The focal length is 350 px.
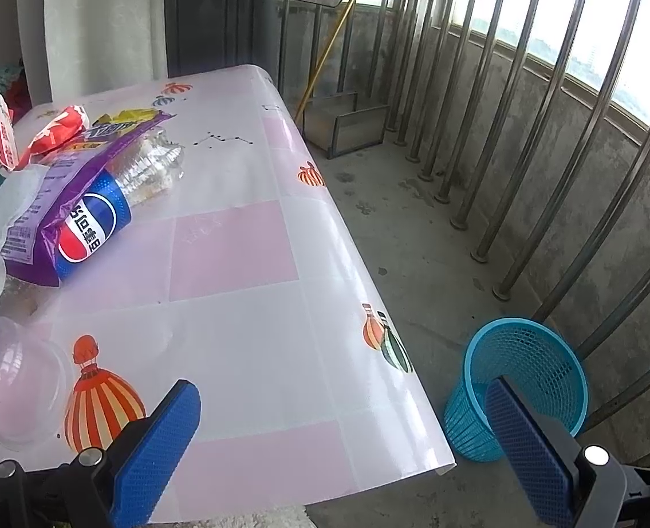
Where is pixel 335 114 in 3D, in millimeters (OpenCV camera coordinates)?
(37, -609, 1357)

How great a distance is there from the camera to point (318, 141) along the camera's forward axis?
1431 mm

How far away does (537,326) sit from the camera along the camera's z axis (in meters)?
0.60

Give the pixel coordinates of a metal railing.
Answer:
(647, 149)

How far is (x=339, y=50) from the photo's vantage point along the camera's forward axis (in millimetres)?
1560

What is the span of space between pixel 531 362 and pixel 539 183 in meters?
0.53

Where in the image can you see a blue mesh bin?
[522, 386]

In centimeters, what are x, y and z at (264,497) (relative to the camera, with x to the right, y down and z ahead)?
(-3.2, 11.9, 15.2)

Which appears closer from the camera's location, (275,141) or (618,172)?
(275,141)

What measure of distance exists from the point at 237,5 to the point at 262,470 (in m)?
1.16

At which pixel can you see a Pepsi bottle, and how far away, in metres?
(107, 209), 0.228 metres

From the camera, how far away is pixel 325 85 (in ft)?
5.49

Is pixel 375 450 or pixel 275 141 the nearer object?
pixel 375 450

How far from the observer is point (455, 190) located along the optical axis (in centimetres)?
126.9

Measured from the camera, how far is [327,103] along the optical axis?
4.799ft

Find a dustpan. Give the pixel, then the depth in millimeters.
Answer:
(345, 123), 1357 millimeters

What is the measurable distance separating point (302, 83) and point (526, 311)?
1.48m

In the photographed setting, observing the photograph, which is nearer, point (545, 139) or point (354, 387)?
point (354, 387)

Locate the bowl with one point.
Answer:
(15,381)

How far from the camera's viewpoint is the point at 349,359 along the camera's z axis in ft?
0.70

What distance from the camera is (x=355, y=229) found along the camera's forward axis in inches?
43.32

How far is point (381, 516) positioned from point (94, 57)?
4.269 feet
